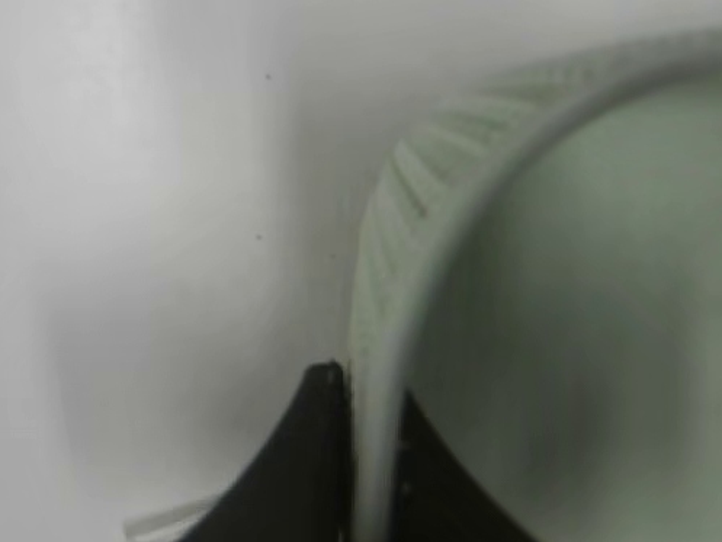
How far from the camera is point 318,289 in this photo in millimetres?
162

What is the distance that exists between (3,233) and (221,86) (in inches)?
2.19

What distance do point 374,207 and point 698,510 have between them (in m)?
0.11

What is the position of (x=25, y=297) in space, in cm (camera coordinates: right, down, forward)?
(-7.3, 0.6, 15.4)

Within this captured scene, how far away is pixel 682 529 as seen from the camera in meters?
0.18

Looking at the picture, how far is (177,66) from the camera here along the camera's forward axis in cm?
14.3

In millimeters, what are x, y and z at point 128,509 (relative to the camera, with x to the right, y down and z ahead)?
(-55, 56, 172)

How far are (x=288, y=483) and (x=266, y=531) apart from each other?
0.01 m

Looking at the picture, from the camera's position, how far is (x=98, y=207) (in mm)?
150

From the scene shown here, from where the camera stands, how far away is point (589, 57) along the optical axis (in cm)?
15.3

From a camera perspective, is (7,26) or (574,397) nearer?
(7,26)

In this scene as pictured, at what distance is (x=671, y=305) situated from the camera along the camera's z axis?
0.17 metres

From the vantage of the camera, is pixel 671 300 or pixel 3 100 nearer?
pixel 3 100

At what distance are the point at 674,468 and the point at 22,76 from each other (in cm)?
17.2

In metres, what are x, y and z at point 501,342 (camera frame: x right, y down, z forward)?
(0.032, 0.016, 0.162)

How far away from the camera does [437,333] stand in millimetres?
160

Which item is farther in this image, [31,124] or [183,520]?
[183,520]

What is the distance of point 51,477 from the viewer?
0.17m

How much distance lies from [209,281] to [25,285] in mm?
39

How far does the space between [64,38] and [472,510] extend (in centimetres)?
11.8

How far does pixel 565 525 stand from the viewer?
178mm
